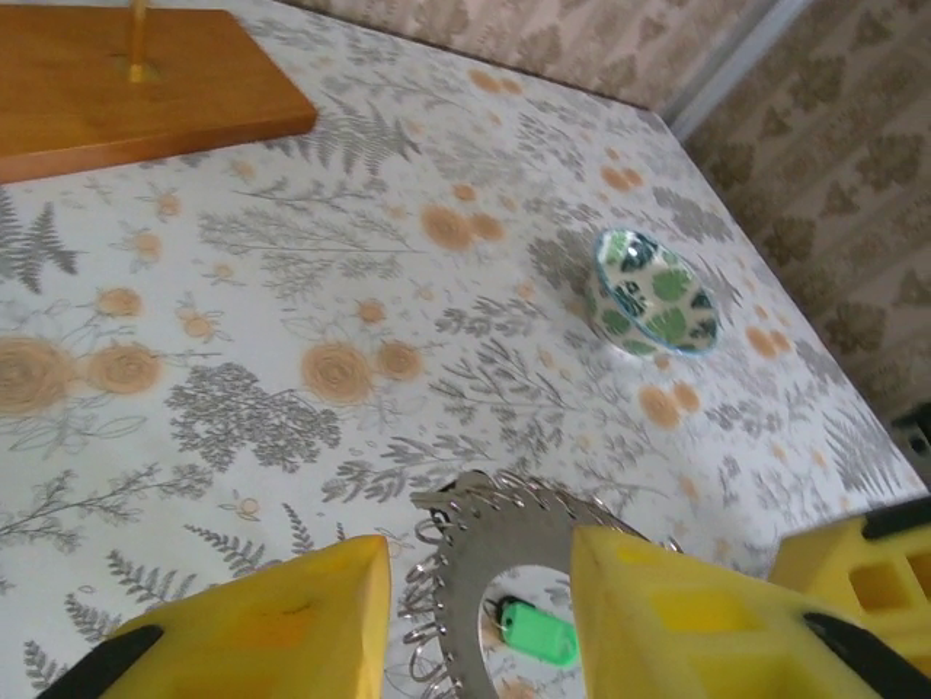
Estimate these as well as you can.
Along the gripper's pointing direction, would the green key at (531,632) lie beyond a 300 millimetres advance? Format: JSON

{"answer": false}

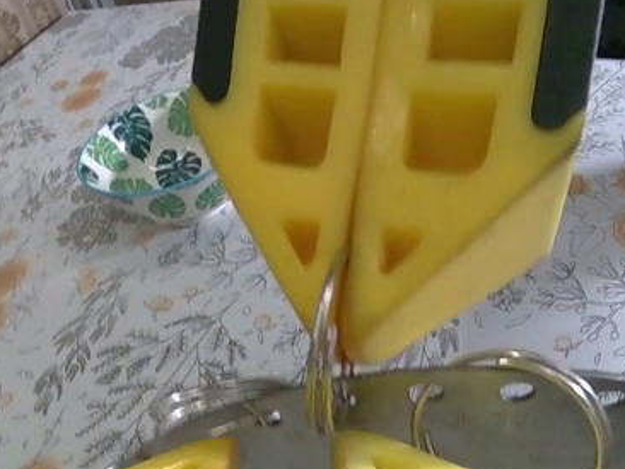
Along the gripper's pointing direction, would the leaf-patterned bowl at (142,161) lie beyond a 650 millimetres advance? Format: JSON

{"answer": false}

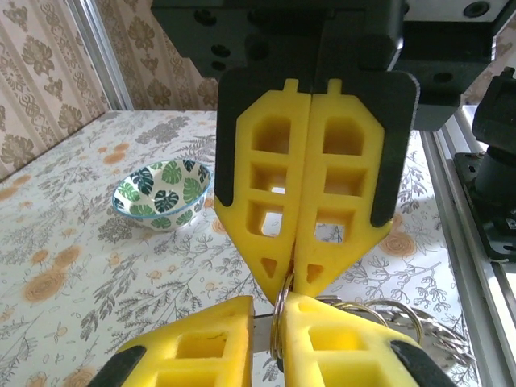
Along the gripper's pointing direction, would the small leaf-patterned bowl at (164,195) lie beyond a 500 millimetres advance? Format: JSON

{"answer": false}

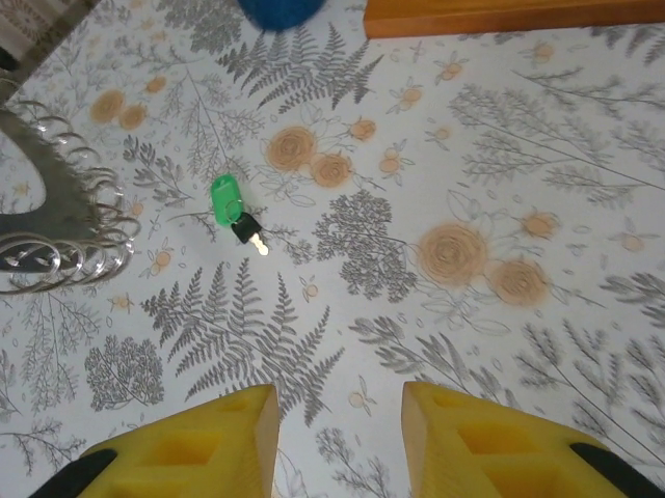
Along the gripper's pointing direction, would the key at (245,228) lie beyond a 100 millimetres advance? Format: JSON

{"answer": true}

